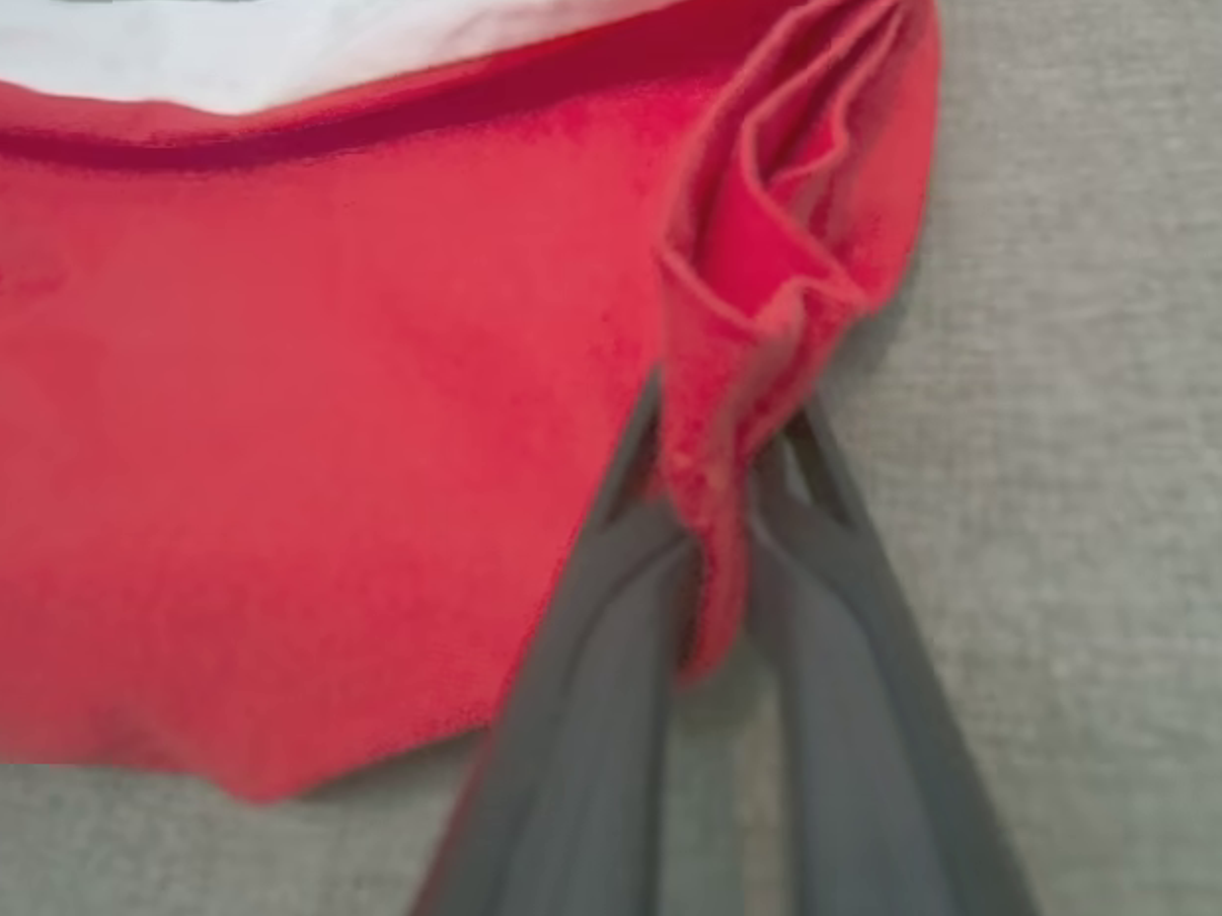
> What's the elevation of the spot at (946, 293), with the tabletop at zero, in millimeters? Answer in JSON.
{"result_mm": 0}
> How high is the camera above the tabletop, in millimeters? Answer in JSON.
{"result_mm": 98}
